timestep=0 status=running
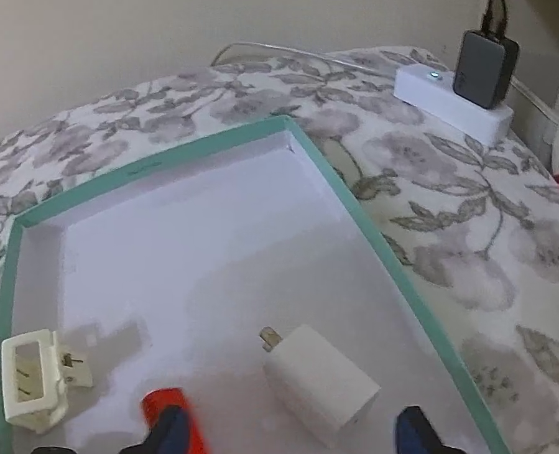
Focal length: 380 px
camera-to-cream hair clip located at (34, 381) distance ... 16.4 centimeters.
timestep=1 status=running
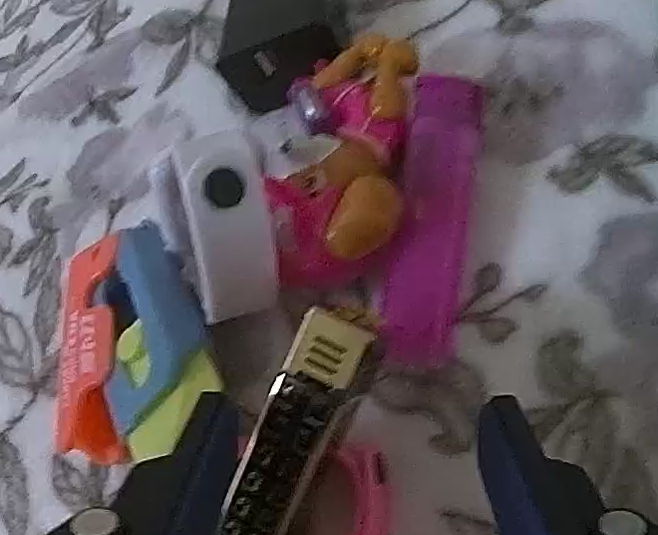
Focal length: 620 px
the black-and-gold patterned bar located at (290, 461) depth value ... 12.9 centimeters.
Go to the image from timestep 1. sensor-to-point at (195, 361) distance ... 15.9 centimeters.
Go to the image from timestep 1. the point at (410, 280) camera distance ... 15.7 centimeters.
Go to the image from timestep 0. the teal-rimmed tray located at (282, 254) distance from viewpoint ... 23.3 centimeters.
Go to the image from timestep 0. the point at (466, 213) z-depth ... 25.0 centimeters.
